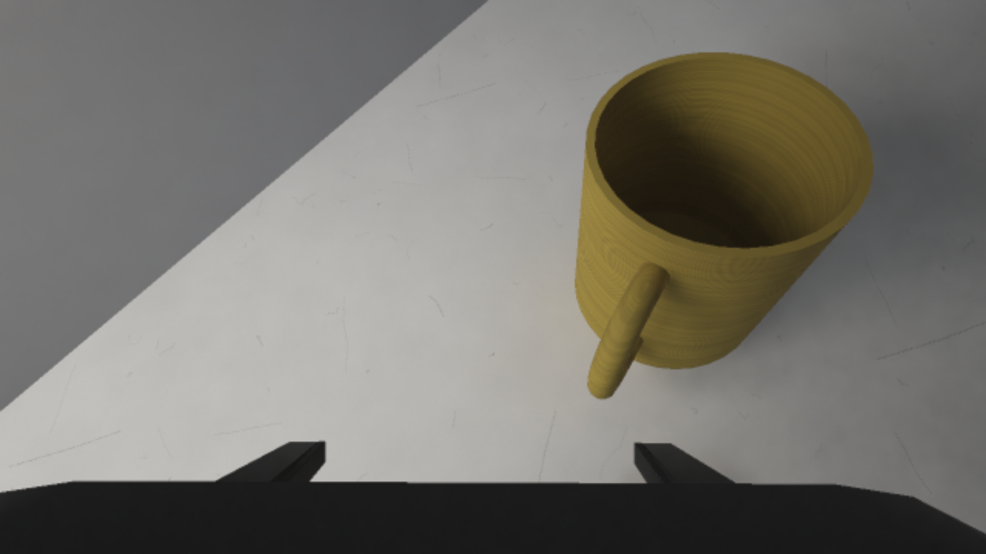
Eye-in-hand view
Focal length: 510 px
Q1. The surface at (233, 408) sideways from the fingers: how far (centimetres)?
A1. 12.0 centimetres left.

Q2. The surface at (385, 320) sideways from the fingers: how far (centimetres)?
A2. 5.1 centimetres left.

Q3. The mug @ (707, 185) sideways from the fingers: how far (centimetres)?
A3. 10.2 centimetres right.

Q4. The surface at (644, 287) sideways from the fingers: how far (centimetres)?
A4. 4.9 centimetres right.

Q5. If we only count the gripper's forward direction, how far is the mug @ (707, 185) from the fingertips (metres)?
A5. 0.116 metres.

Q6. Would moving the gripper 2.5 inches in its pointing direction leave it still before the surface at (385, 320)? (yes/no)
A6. Yes.

